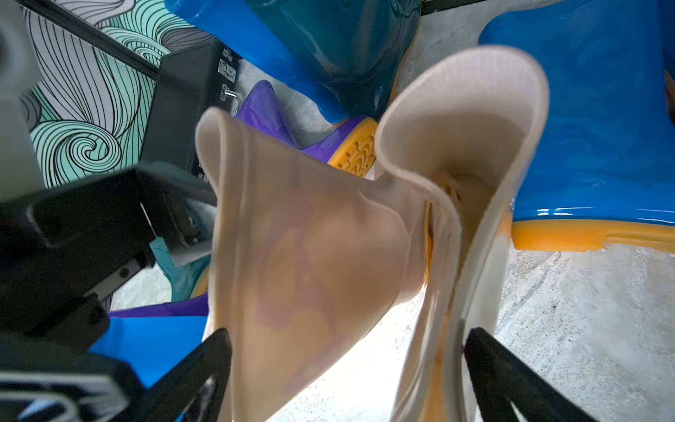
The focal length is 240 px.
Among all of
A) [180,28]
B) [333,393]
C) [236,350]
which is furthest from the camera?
[180,28]

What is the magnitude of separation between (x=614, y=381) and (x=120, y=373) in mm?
403

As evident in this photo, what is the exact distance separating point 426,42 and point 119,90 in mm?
816

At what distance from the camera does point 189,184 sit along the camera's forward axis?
14.8cm

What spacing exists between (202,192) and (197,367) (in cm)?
9.9

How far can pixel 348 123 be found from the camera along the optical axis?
350 mm

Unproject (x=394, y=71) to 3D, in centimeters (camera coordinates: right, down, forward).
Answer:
(8.1, -20.0, 37.0)

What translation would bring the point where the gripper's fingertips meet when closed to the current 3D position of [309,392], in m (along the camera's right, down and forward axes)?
(-0.054, 0.221, 0.281)

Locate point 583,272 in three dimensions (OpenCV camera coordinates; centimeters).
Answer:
(27.0, 6.6, 26.4)

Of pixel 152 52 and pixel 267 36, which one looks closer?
pixel 267 36

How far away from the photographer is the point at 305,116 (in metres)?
0.45

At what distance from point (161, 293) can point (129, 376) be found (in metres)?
0.65

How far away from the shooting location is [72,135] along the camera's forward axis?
600 mm

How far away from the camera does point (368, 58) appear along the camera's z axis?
0.29m

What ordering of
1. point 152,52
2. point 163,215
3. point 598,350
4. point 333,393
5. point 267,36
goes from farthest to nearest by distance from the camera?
point 152,52 → point 333,393 → point 598,350 → point 267,36 → point 163,215

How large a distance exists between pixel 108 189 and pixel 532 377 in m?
0.20

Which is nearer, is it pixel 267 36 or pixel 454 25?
pixel 267 36

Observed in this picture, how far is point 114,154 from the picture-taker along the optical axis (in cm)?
67.2

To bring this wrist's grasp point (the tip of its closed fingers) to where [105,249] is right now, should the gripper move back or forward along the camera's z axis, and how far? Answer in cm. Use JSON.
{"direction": "forward", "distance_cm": 3.8}

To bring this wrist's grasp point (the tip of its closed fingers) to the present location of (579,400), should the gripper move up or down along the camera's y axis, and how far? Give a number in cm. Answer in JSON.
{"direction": "down", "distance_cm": 13.9}

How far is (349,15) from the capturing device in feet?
0.74

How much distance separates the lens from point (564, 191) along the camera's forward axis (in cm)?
23.3

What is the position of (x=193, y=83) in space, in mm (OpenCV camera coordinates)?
(-321, -251, 507)

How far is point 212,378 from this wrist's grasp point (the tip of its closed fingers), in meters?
0.05

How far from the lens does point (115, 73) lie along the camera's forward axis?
651mm

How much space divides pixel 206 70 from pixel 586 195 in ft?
2.12

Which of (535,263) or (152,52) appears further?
(152,52)
